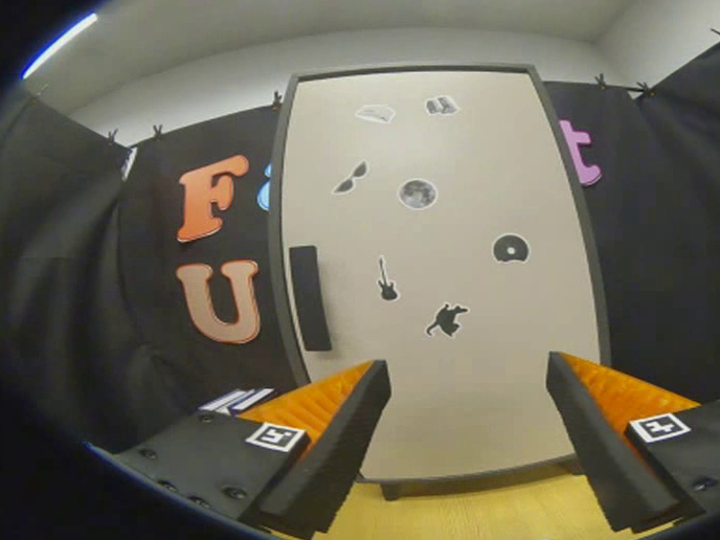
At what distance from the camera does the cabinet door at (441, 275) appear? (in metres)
0.388

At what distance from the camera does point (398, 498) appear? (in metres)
0.511

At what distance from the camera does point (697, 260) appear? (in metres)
0.682

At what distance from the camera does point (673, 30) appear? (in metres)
0.818

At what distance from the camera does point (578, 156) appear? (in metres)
0.838

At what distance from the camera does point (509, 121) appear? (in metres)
0.396

